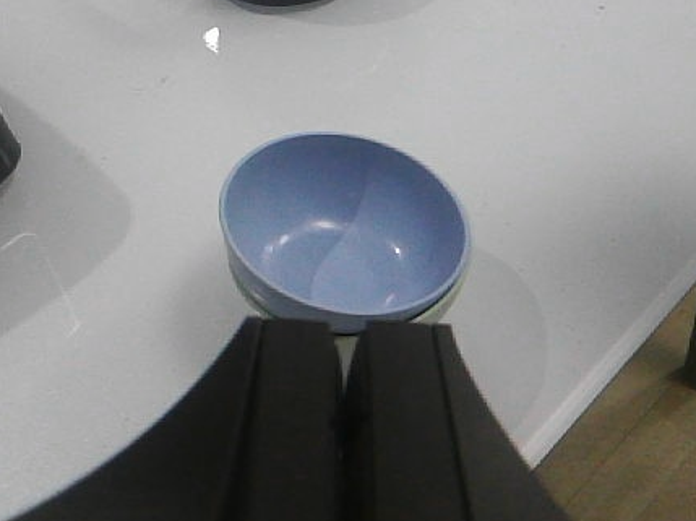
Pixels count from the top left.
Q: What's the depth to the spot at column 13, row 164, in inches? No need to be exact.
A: The spot at column 13, row 164 sits 22in from the camera.
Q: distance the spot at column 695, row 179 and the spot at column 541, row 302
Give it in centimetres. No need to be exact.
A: The straight-line distance between the spot at column 695, row 179 and the spot at column 541, row 302 is 15cm.
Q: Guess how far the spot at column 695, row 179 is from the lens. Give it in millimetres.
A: The estimated depth of the spot at column 695, row 179 from the camera is 518mm.
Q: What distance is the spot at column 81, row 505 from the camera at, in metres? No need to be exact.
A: The spot at column 81, row 505 lies at roughly 0.07m from the camera.
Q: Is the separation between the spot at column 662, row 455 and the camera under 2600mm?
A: Yep
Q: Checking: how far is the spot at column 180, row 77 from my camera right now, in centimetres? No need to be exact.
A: In this image, the depth of the spot at column 180, row 77 is roughly 63cm.
